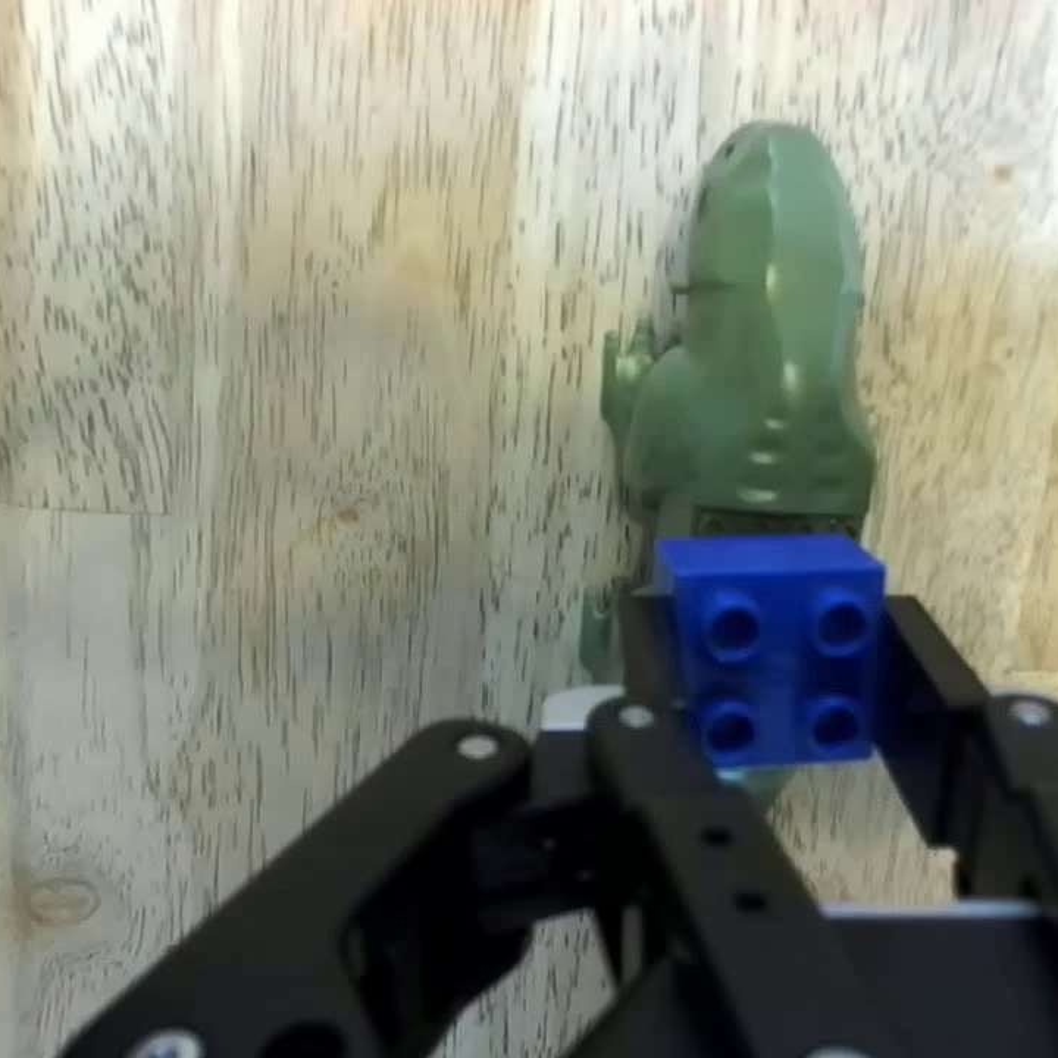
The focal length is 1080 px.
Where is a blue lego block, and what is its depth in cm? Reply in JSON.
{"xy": [770, 645], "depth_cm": 16.1}
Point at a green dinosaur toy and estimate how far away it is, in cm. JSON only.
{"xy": [770, 351], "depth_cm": 18.2}
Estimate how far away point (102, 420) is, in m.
0.214
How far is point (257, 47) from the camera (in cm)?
20.0
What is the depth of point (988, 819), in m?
0.117
